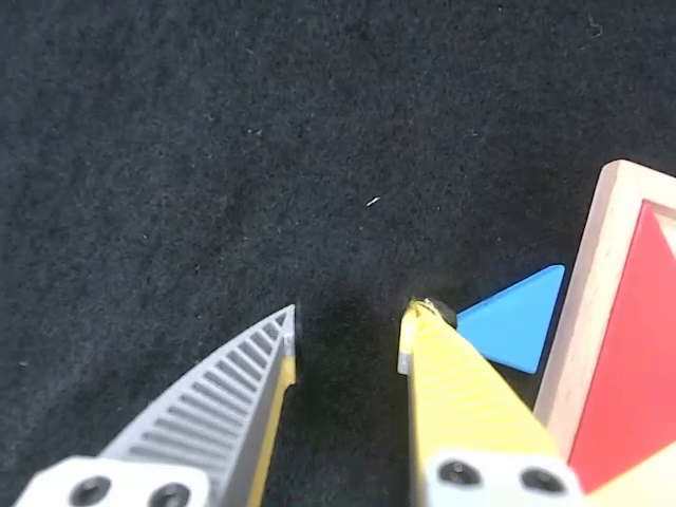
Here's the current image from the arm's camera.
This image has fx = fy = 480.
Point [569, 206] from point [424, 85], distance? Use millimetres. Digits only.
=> 59
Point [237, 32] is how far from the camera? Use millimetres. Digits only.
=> 144
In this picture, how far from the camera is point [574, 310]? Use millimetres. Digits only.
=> 144
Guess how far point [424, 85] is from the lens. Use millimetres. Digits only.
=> 149
